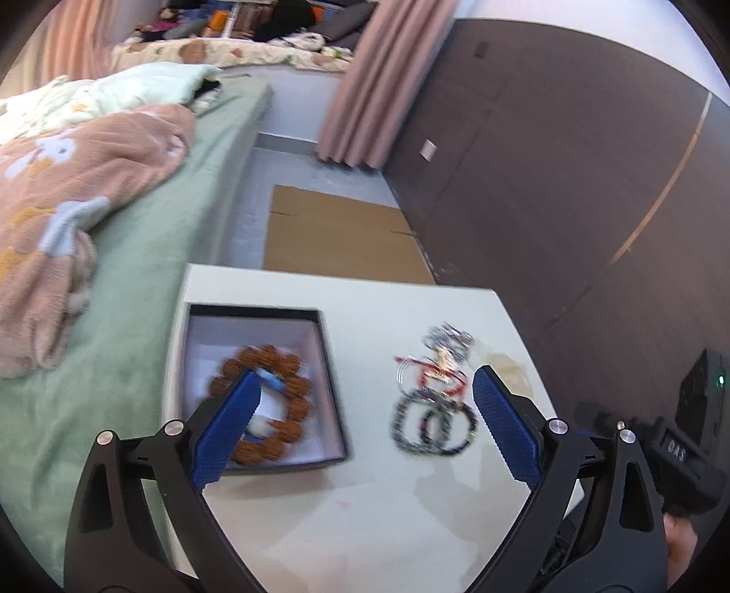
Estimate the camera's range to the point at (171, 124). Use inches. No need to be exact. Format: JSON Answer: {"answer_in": 14}
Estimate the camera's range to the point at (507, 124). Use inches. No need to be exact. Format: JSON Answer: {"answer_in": 32}
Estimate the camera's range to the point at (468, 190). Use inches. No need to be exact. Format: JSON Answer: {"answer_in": 40}
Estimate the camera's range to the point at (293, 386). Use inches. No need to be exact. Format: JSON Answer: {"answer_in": 8}
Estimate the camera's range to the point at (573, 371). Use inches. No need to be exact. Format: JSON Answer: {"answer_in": 22}
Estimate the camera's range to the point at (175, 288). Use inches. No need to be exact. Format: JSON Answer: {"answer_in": 10}
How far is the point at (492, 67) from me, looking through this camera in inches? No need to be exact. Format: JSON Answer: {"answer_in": 32}
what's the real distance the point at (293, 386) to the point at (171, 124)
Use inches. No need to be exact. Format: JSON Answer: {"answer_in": 20}
